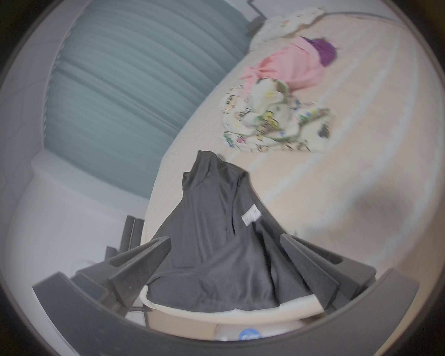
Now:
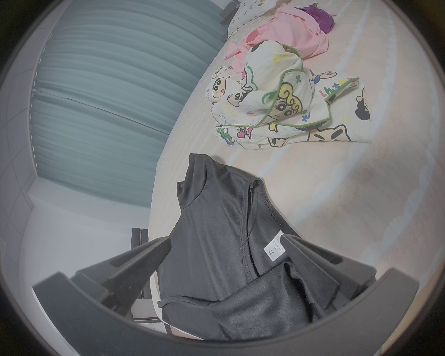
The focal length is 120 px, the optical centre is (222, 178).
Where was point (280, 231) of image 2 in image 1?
[254, 205]
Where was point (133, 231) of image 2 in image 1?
[127, 219]
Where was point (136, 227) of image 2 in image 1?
[131, 215]
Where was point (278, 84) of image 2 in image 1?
[264, 111]
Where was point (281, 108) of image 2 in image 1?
[265, 126]
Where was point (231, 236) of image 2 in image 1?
[220, 211]
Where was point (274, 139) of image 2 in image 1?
[261, 146]
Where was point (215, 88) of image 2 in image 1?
[228, 103]
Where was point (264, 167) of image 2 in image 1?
[251, 164]
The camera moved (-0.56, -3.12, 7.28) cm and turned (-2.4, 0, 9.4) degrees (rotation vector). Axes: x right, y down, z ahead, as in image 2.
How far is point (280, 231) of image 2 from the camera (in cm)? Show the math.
In image 1: (254, 205)
Lens distortion: too large to triangulate
Depth by eye ≈ 12.1 cm
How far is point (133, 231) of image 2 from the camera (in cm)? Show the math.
In image 1: (127, 219)
Lens distortion: too large to triangulate
Depth by eye ≈ 170.3 cm
